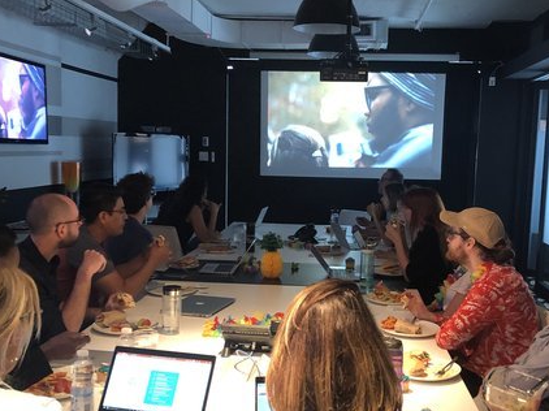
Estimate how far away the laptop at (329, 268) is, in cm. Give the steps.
Edges: (309, 252), (358, 279)
Physical size ≈ 35.2 cm
Apparent size = sqrt((358 - 309)^2 + (279 - 252)^2) = 56 px
Focal length ≈ 730 px
Depth = focal length * physical size / apparent size = 730 * 35.2 / 56 = 458.9 cm
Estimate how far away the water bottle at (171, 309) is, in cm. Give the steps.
Edges: (172, 284), (170, 334)
Physical size ≈ 20.5 cm
Apparent size = sqrt((172 - 170)^2 + (334 - 284)^2) = 50 px
Depth = focal length * physical size / apparent size = 730 * 20.5 / 50 = 299.3 cm
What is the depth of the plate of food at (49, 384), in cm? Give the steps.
Edges: (27, 391), (71, 391)
Physical size ≈ 13.4 cm
Apparent size = 71 - 27 = 44 px
Depth = focal length * physical size / apparent size = 730 * 13.4 / 44 = 222.3 cm
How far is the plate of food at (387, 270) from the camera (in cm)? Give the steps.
Edges: (374, 271), (403, 271)
Physical size ≈ 20.5 cm
Apparent size = 403 - 374 = 29 px
Depth = focal length * physical size / apparent size = 730 * 20.5 / 29 = 516.0 cm
